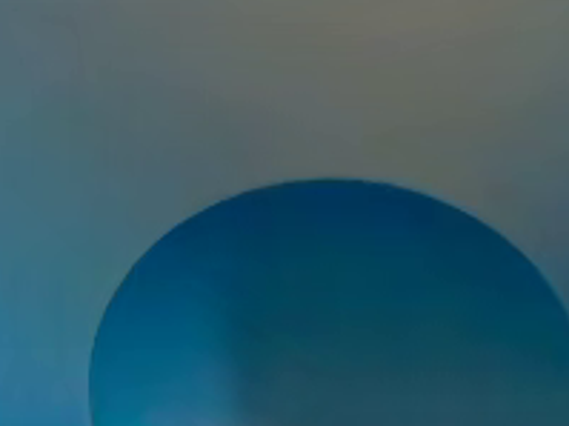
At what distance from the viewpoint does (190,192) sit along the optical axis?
0.079 metres

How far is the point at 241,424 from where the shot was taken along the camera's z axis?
0.087 m

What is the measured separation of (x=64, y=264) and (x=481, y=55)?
0.129 feet

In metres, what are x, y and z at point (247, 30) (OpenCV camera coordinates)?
(-0.003, -0.014, 0.073)

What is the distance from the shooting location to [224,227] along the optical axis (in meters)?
0.080

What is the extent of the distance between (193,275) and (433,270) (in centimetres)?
2.1

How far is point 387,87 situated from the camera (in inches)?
2.92

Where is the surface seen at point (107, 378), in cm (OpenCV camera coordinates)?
(-1.6, 1.5, 8.5)

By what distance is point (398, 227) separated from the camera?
78 millimetres

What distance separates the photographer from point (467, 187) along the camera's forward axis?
0.077m

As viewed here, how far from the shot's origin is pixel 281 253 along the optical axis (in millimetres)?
80

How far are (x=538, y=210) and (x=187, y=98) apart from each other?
0.030 meters

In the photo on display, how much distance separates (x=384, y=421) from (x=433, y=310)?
0.012 meters

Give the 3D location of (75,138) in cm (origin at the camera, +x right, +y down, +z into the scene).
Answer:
(-1.7, -0.6, 7.7)

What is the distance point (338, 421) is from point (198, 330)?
0.016 m

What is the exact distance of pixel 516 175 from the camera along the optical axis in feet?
0.248

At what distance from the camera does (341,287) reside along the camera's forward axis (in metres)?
0.081
